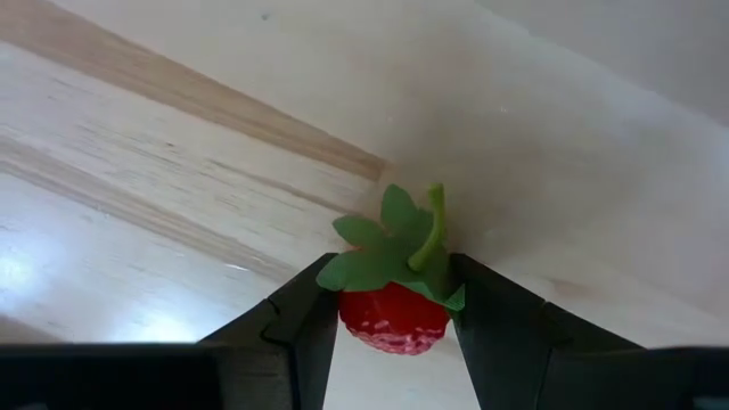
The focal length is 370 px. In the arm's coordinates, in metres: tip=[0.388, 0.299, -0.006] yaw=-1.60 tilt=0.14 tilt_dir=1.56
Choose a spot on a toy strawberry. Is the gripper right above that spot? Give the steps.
Toy strawberry: pixel (401, 294)
Spot straight below the gripper: (401, 272)
Error right in the image ≈ 0.001 m
Error up in the image ≈ 0.003 m
Image right, in the arm's axes = (cos(yaw), sin(yaw)) = (cos(-1.60), sin(-1.60)) = (-0.029, -1.000)
Image up, in the arm's axes = (-sin(yaw), cos(yaw)) = (1.000, -0.029)
Move = error right · image right + error up · image up = 0.001 · (-0.029, -1.000) + 0.003 · (1.000, -0.029) = (0.003, -0.001) m
New position = tip + move = (0.388, 0.299) + (0.003, -0.001) = (0.391, 0.298) m
Length of the move = √(0.003² + (-0.001)²) = 0.003 m
Lined up (within 0.02 m)? 0.003 < 0.02, so yes
